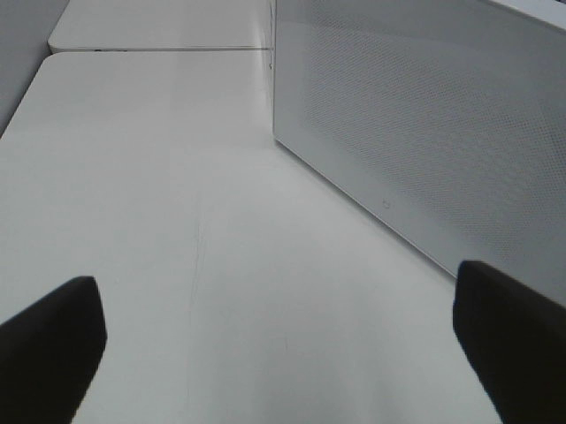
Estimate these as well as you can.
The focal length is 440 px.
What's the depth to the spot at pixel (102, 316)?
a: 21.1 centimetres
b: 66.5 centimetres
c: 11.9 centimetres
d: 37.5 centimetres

c: 11.9 centimetres

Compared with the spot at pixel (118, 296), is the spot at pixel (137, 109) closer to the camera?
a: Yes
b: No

b: No

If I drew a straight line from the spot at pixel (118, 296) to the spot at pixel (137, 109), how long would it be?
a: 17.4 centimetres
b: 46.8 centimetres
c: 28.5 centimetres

c: 28.5 centimetres

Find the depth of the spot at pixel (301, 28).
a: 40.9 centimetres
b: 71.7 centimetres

a: 40.9 centimetres

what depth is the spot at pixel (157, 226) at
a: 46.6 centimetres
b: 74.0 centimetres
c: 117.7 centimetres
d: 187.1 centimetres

a: 46.6 centimetres

